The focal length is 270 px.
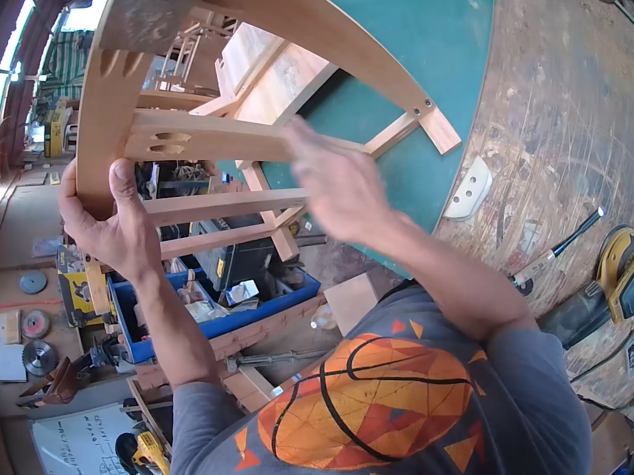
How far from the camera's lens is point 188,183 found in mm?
2198

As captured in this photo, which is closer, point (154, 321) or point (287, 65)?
point (154, 321)

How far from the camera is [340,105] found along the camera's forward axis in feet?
1.577

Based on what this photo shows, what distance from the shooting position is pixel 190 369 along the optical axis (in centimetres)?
30.2

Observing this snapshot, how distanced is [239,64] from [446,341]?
804 mm

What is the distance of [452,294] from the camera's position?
0.265m

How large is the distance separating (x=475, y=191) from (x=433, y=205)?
0.082 meters

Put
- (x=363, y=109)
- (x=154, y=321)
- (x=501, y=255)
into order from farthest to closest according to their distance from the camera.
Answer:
(x=363, y=109) → (x=501, y=255) → (x=154, y=321)

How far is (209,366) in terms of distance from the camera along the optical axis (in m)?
0.330

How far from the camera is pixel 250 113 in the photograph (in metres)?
0.553

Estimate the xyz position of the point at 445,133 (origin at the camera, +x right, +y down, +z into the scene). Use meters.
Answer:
(0.199, -0.156, 0.349)

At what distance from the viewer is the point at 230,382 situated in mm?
1106

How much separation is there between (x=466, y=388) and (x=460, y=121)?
377mm

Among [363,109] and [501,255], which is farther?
[363,109]

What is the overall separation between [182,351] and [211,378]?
0.254ft

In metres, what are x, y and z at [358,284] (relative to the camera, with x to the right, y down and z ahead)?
(0.208, 0.234, 1.305)

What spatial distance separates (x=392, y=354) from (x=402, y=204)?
0.245 meters

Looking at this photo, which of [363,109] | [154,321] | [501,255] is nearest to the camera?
[154,321]

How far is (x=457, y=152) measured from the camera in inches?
14.29

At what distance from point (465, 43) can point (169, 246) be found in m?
0.645

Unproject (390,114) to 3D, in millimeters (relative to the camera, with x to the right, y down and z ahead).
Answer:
(135, -221, 431)

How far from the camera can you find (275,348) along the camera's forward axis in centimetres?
136.5
